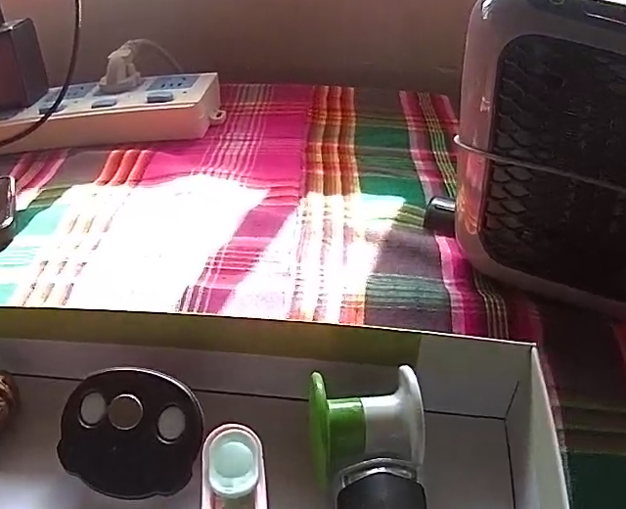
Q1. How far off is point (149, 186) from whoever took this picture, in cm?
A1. 34

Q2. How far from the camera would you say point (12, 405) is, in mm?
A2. 179

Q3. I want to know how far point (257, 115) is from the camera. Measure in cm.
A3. 43

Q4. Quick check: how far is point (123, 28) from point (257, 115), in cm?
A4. 19

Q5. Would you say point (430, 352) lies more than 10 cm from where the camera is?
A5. Yes.

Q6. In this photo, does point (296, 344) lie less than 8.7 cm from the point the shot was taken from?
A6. No.

